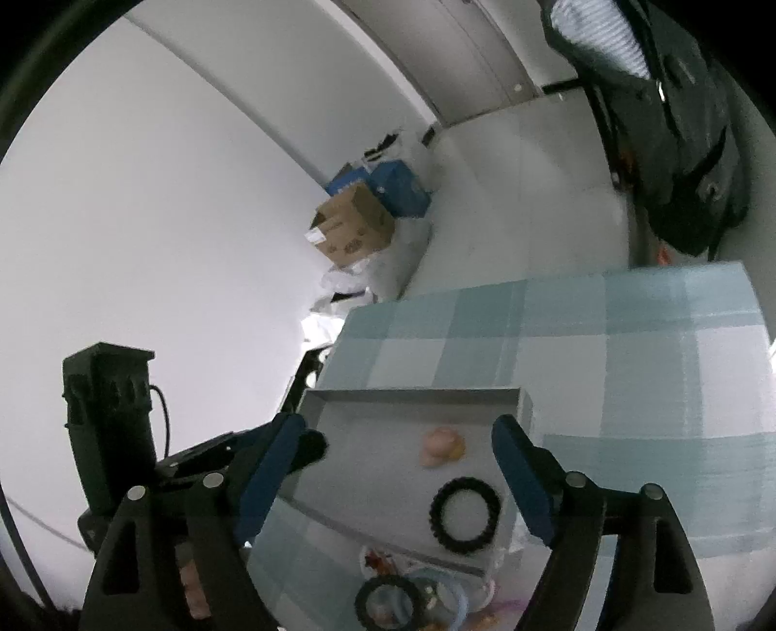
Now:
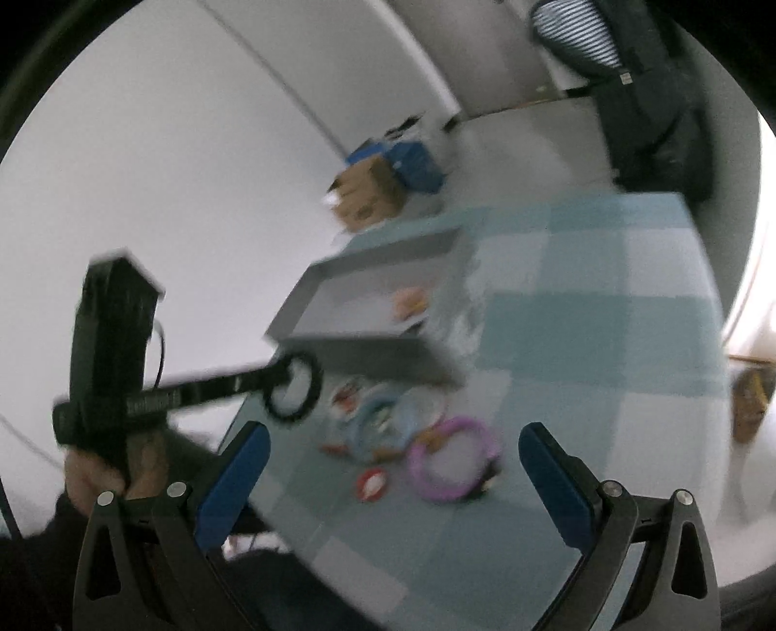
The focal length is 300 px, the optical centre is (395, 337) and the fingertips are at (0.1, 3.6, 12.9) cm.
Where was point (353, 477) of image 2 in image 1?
out of view
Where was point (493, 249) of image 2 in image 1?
[539, 361]
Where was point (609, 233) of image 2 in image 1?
[677, 336]
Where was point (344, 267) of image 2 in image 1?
[352, 398]
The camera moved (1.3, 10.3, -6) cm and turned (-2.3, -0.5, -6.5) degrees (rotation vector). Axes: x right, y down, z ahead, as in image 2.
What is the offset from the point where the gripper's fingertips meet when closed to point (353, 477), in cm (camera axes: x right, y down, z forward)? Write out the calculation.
Match in image 1: out of view, so can't triangulate
Estimated depth ≈ 19.5 cm
Right of the camera ≈ -3.0 cm
Down from the camera ≈ 9.9 cm
From the fingertips = (right, down, depth) − fingertips = (-3.0, 9.9, 19.5) − (0.1, 3.6, 12.9) = (-3.1, 6.3, 6.6) cm
If I closed now, would that point be between the fingertips? no
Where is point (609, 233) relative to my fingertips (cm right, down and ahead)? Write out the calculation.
Match in image 1: (677, 336)
Lens distortion: too large to triangulate
Estimated depth ≈ 19.1 cm
Right of the camera ≈ 17.7 cm
Down from the camera ≈ -8.6 cm
From the fingertips = (right, down, depth) − fingertips = (17.7, -8.6, 19.1) − (0.1, 3.6, 12.9) = (17.6, -12.2, 6.2) cm
If I closed now, would that point be between the fingertips? no
